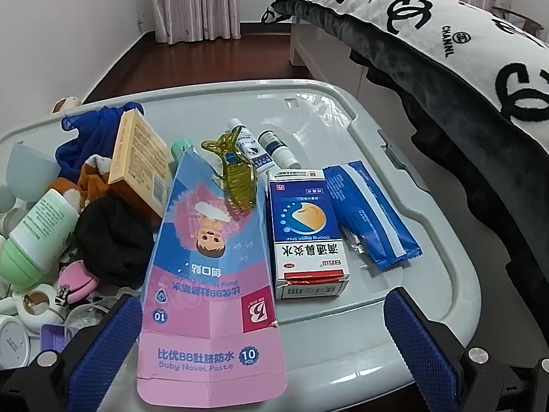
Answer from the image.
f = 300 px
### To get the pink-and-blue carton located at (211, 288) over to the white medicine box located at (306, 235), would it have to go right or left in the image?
right

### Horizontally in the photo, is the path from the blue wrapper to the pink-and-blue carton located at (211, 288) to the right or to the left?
left

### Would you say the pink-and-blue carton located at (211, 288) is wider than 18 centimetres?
no

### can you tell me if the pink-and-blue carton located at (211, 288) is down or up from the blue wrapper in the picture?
down

